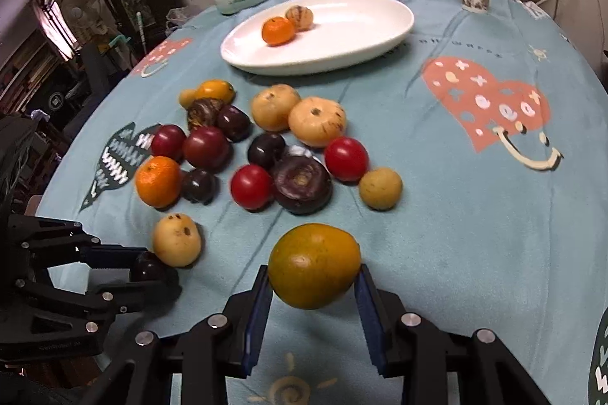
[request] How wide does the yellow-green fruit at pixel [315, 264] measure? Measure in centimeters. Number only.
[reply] 3.7
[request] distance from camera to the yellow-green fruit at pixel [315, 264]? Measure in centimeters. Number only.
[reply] 9.9
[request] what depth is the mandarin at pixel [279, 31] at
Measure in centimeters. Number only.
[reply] 27.6
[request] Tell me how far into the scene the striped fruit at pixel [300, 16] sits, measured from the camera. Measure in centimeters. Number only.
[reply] 28.1
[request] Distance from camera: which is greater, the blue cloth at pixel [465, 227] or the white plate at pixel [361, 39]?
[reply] white plate
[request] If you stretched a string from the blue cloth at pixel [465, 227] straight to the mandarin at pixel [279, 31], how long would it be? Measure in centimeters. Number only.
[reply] 31.0
